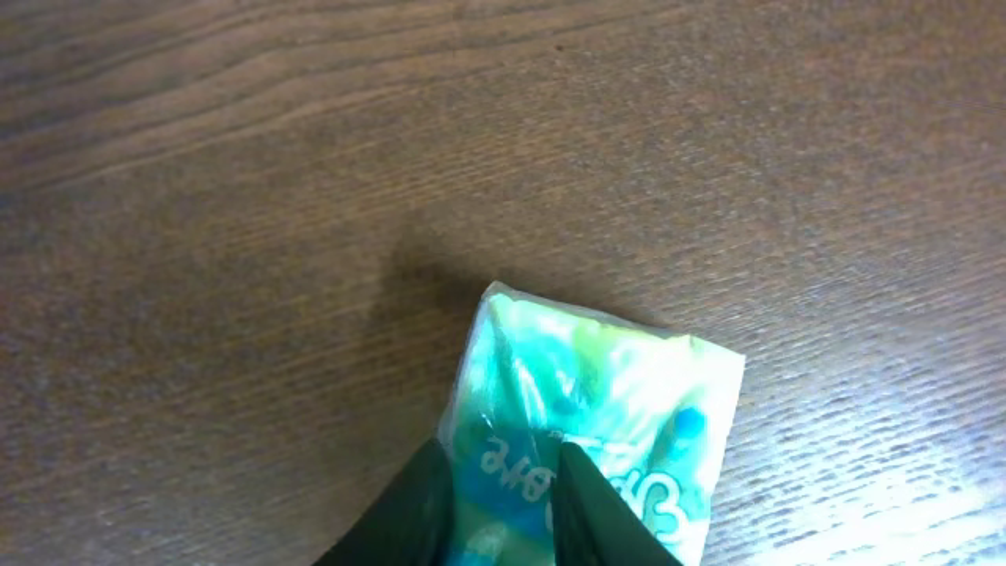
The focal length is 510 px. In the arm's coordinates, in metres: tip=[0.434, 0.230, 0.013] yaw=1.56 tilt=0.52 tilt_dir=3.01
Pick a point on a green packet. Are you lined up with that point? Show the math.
Green packet: pixel (574, 376)
Going straight down, the gripper lands at: (497, 468)
Error right in the image ≈ 0.014 m
Error up in the image ≈ 0.017 m
Image right, in the arm's axes = (cos(yaw), sin(yaw)) = (cos(1.56), sin(1.56)) = (0.011, 1.000)
Image up, in the arm's axes = (-sin(yaw), cos(yaw)) = (-1.000, 0.011)
Move = error right × image right + error up × image up = 0.014 × (0.011, 1.000) + 0.017 × (-1.000, 0.011) = (-0.017, 0.014) m
New position = tip + move = (0.434, 0.230) + (-0.017, 0.014) = (0.417, 0.244) m
Length of the move = √((-0.017)² + 0.014²) = 0.022 m
Lined up (within 0.02 m)? 0.022 ≥ 0.02, so no
